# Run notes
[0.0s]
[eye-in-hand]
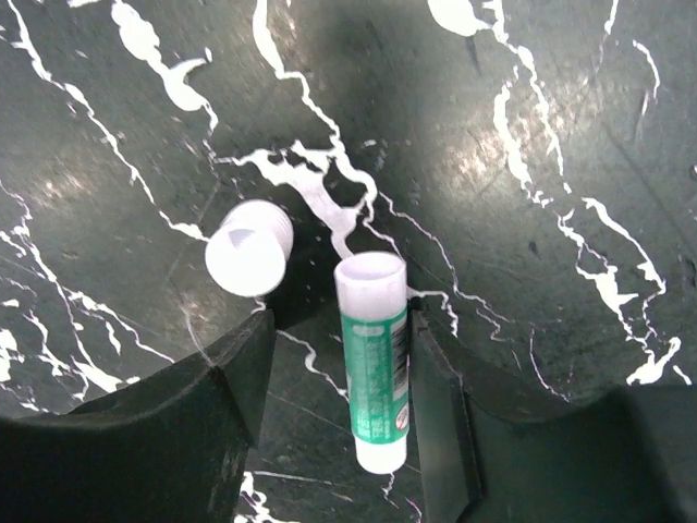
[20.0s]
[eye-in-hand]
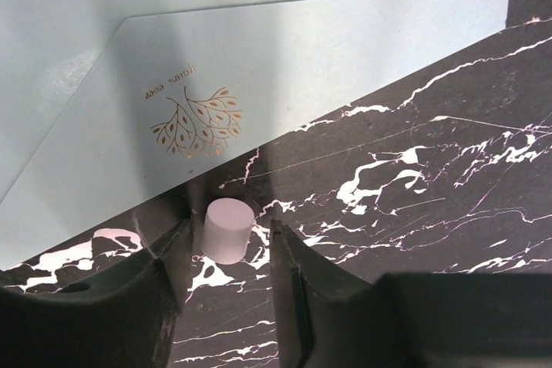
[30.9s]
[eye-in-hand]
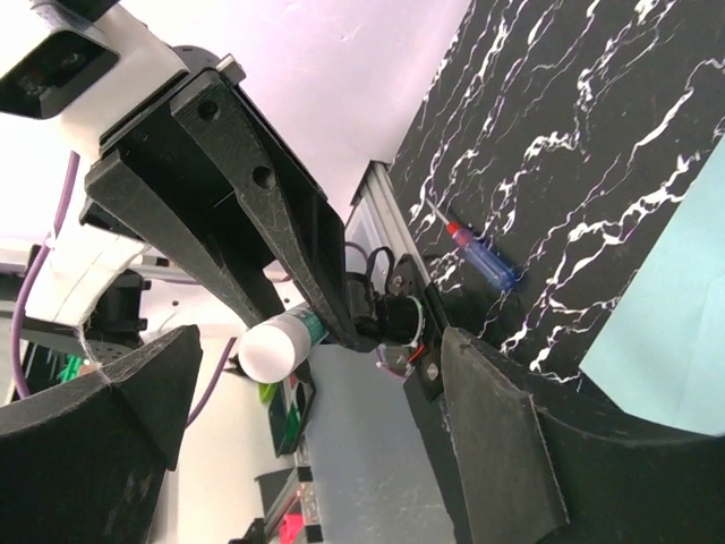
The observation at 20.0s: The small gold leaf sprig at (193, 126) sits 2in from the gripper's fingertips.
